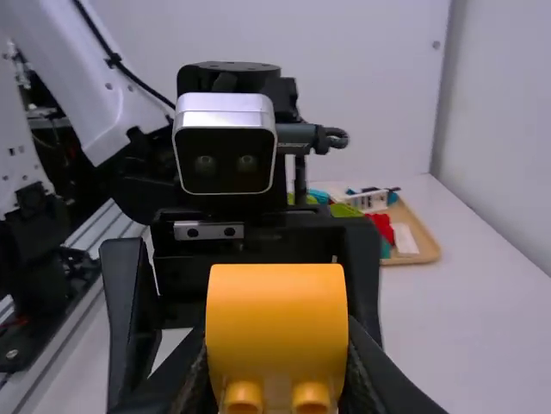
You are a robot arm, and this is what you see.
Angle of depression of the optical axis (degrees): 26 degrees
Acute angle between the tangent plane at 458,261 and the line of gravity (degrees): 90 degrees
